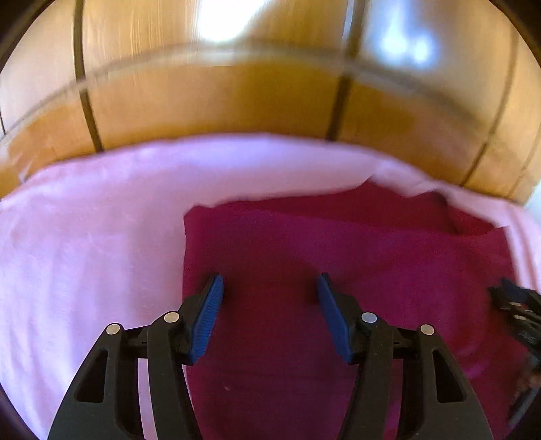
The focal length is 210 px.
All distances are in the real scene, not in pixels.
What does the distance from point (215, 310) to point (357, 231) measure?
4.50 inches

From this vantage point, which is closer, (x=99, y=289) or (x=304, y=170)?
(x=99, y=289)

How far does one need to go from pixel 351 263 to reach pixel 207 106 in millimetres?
267

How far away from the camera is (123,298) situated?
118 mm

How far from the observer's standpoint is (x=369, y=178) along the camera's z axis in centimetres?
24.8

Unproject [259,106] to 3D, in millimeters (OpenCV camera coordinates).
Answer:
(-16, -166, 258)

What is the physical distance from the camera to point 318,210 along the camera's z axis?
17.7 centimetres

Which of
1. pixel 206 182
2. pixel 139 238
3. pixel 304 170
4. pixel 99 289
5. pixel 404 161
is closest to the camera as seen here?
pixel 99 289

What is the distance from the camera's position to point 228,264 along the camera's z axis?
0.129 m

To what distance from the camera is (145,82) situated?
7.99 inches

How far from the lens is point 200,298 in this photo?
0.295 feet

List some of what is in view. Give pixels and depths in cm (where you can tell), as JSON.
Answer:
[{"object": "pink sheet", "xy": [85, 254]}, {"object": "garment", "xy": [338, 264], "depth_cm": 13.6}]

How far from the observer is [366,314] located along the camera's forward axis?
0.075 metres

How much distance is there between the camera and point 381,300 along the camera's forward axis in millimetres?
124

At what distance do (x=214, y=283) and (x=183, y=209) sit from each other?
0.099 meters

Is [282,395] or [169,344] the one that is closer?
[169,344]

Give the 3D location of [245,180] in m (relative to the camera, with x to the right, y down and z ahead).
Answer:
(-0.026, -0.046, 0.211)
